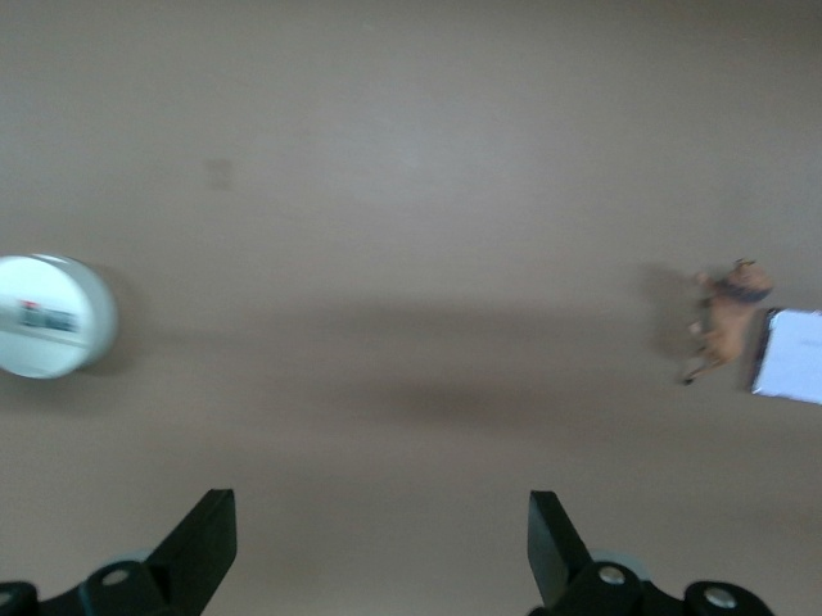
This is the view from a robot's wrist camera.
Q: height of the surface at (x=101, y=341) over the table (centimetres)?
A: The surface at (x=101, y=341) is 1.7 centimeters above the table.
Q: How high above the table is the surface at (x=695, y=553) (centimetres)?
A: The surface at (x=695, y=553) is 0.0 centimeters above the table.
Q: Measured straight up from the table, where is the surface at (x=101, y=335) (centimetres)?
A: Relative to the table, the height of the surface at (x=101, y=335) is 1.8 centimeters.
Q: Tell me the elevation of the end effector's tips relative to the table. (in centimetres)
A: The fingertips are 33.1 centimeters off the table.
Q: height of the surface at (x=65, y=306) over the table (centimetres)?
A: The surface at (x=65, y=306) is 3.0 centimeters above the table.
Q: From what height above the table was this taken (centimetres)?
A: The camera is 48.0 centimeters above the table.
